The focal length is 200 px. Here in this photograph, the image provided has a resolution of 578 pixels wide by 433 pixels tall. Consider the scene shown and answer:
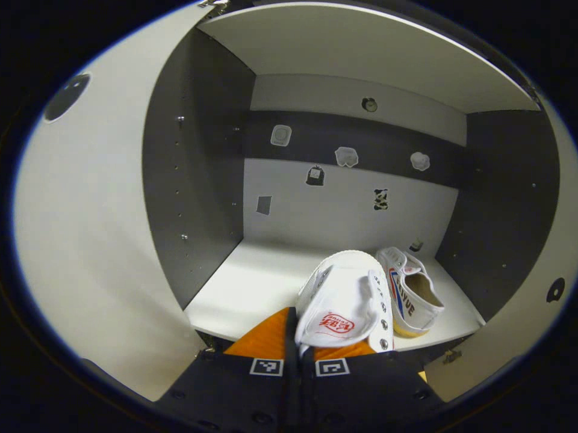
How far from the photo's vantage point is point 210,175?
25.7 centimetres

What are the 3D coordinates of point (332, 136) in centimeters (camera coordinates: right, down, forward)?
(8.0, -17.4, 33.1)

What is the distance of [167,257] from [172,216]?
53mm

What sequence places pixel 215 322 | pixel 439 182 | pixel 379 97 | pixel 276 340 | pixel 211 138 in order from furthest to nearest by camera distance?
1. pixel 439 182
2. pixel 379 97
3. pixel 211 138
4. pixel 215 322
5. pixel 276 340

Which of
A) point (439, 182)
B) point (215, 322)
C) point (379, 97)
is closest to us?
point (215, 322)

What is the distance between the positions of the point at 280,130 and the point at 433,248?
474mm

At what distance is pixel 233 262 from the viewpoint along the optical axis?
346 millimetres

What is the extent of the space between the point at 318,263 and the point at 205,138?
316mm

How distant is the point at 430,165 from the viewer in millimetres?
314

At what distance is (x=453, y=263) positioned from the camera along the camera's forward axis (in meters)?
0.293

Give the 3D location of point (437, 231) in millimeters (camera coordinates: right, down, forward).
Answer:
(357, 40, 363)

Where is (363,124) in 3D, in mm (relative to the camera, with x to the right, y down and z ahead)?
(142, -203, 311)

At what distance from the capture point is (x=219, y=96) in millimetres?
212

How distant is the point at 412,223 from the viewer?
36.9 cm

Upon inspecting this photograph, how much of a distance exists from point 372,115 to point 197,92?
12.18 inches

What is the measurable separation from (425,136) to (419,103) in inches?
3.43

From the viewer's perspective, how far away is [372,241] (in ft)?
1.313

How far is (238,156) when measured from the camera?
339mm

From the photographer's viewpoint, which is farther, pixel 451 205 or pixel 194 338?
pixel 451 205

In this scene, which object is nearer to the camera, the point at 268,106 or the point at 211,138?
the point at 211,138

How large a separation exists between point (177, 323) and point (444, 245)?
54.6 cm

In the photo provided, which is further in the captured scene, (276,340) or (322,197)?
(322,197)

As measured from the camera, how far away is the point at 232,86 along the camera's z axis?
231mm
